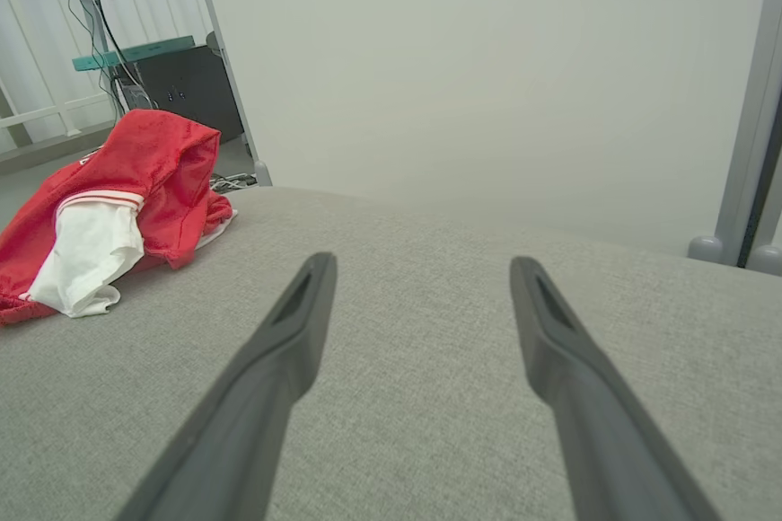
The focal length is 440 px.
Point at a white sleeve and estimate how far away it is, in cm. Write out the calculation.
Position in the image: (97, 250)
Endpoints: (69, 316), (111, 203)
Apparent size = sqrt((111 - 69)**2 + (316 - 203)**2) = 121 px
True size ~ 9.7 cm
Distance = focal length * true size / apparent size = 440 * 9.7 / 121 = 35.3 cm
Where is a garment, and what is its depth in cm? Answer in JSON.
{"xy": [121, 214], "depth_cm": 36.6}
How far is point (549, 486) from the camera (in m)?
0.184
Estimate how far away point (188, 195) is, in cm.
43.0
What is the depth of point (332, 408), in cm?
23.3
